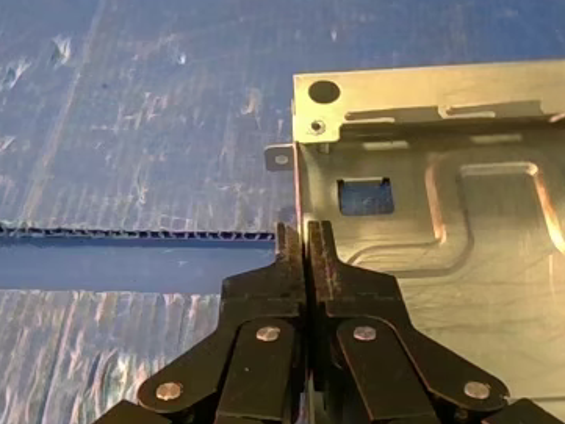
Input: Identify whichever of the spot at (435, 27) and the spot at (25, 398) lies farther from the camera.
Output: spot at (435, 27)
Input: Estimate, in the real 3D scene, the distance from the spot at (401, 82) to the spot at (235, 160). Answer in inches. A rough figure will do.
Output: 2
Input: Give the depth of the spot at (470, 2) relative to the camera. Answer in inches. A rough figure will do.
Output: 10
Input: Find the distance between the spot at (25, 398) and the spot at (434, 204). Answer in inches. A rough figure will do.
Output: 5
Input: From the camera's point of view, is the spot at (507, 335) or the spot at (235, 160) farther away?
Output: spot at (235, 160)
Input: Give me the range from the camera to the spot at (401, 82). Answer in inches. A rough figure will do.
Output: 8
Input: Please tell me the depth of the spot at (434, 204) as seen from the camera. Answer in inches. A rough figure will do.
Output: 8
